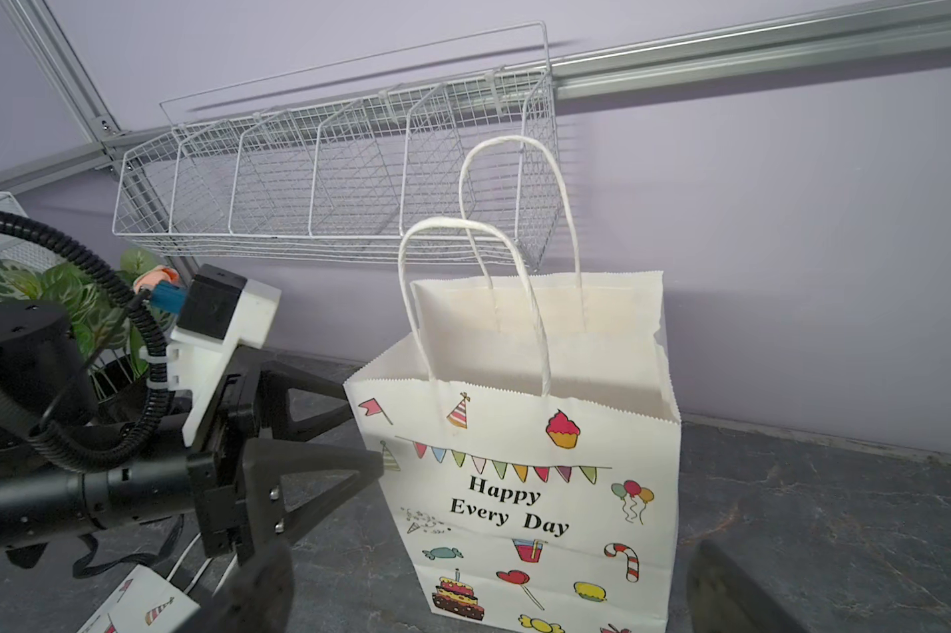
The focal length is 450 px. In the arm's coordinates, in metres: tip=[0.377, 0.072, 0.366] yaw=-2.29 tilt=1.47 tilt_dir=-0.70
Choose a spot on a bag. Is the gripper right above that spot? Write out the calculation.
Bag: pixel (535, 501)
Spot straight below the gripper: below the image
Offset right in the image ≈ 0.001 m
Offset up in the image ≈ 0.128 m
Image right, in the arm's axes = (cos(yaw), sin(yaw)) = (cos(-2.29), sin(-2.29)) = (-0.659, -0.752)
Image up, in the arm's axes = (-sin(yaw), cos(yaw)) = (0.752, -0.659)
Move = offset right × image right + offset up × image up = 0.001 × (-0.659, -0.752) + 0.128 × (0.752, -0.659) = (0.096, -0.085) m
Goal = tip + move = (0.377, 0.072) + (0.096, -0.085) = (0.473, -0.013) m
Distance to move = √(0.096² + (-0.085)²) = 0.128 m
Lined up (within 0.02 m)? 0.128 ≥ 0.02, so no
